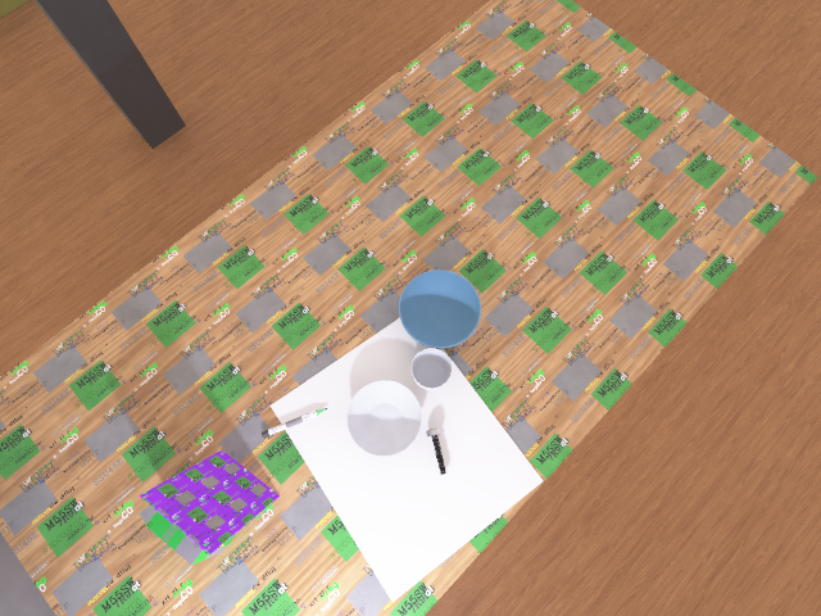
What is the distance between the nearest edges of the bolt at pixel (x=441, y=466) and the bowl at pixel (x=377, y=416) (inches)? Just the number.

0.7

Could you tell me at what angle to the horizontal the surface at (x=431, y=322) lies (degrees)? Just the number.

1

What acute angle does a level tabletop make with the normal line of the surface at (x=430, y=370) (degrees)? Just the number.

90

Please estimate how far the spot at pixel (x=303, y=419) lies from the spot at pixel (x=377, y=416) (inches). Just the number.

5.9

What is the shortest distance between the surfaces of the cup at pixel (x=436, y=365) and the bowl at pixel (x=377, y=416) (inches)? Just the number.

0.8

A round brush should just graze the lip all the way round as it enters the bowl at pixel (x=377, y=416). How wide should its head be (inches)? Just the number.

5.7

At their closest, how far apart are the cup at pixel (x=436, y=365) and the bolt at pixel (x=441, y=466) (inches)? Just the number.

2.9

